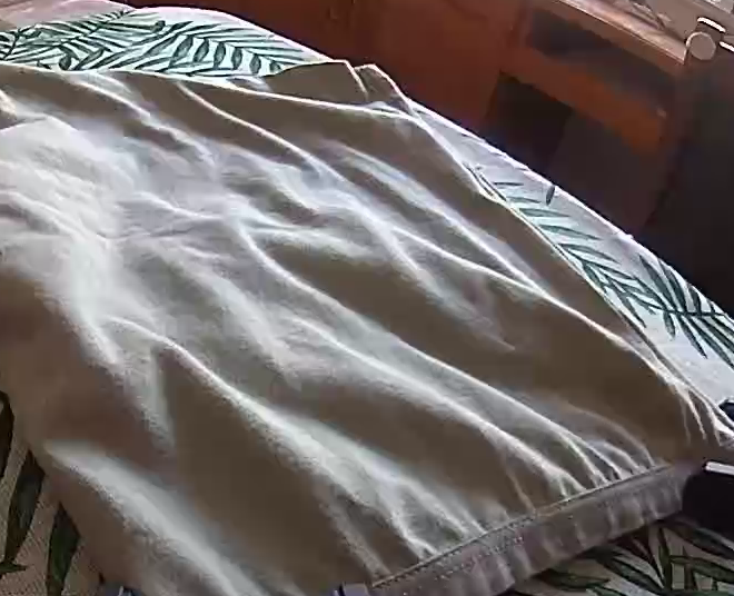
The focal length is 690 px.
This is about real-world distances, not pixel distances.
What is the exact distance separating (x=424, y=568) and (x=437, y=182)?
0.17 m

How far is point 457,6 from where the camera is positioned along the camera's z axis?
4.113 feet

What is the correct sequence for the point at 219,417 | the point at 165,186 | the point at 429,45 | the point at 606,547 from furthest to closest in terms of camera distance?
1. the point at 429,45
2. the point at 165,186
3. the point at 606,547
4. the point at 219,417

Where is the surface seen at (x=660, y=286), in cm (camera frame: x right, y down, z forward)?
(12.4, -1.0, 27.3)

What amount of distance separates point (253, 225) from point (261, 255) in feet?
0.07

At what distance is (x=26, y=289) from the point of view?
0.14 metres

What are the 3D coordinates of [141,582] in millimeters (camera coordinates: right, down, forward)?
(-38, 48, 105)

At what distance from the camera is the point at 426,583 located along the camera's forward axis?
0.12 m

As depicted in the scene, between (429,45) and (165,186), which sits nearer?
(165,186)

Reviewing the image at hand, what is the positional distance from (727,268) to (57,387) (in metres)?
0.77

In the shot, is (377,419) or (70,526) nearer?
(70,526)

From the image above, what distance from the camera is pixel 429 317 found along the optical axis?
187 mm

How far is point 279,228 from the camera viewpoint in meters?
0.20

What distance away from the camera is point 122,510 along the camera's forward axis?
0.371 feet

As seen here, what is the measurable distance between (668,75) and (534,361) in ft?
3.53

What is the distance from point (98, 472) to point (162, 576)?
2.5 centimetres

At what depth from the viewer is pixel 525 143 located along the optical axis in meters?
1.43

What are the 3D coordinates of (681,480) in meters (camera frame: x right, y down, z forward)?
(0.089, 0.045, 0.172)

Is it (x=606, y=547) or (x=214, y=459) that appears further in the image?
(x=606, y=547)

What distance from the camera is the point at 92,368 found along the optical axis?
131 millimetres

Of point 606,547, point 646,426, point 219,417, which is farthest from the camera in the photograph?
point 646,426

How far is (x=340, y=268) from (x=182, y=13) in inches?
11.64

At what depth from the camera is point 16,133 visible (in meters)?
0.19
